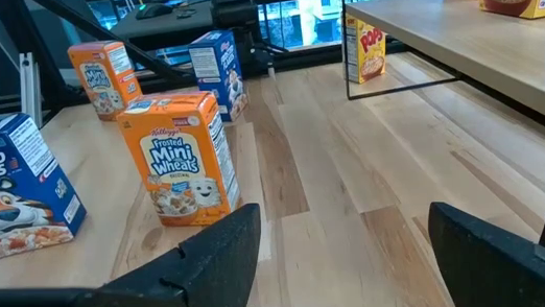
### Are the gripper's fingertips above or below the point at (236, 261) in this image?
above

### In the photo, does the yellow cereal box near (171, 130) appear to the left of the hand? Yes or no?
yes

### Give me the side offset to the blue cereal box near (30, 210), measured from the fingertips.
left by 27.0 cm

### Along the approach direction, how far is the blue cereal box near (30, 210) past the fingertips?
17.1 cm

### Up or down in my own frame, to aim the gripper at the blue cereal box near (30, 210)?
down

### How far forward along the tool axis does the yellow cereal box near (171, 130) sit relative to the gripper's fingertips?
17.3 cm

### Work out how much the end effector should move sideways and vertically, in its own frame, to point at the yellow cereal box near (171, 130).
left by 13.1 cm and down by 2.1 cm

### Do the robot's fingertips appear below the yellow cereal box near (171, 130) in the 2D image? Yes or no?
yes

